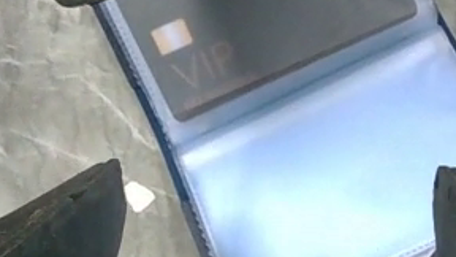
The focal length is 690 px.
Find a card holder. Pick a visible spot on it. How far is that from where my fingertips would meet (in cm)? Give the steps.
Where the fingertips would meet: pixel (274, 183), depth ≈ 14.9 cm
Card holder: pixel (304, 80), depth ≈ 22.1 cm
Forward = object depth − fingertip depth = 22.1 − 14.9 = 7.2 cm
Right of the fingertips ≈ 0.7 cm
Down from the fingertips ≈ -2.4 cm
Straight-line distance = √(forward² + right² + down²) = √(7.2² + 0.7² + (-2.4)²) = 7.6 cm
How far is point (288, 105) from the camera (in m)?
0.221
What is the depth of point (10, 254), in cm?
9.4
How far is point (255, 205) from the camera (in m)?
0.210
